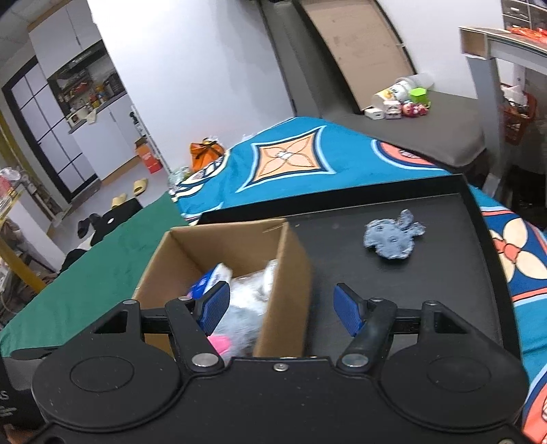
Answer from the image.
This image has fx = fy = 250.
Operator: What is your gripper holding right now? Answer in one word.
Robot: Nothing
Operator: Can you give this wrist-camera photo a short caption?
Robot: Open gripper above a cluttered tabletop
Operator: Depth reading at the spot at pixel (184, 93)? Answer in a sentence.
Robot: It's about 127.7 cm away.
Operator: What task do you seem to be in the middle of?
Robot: Moving items between box and tray
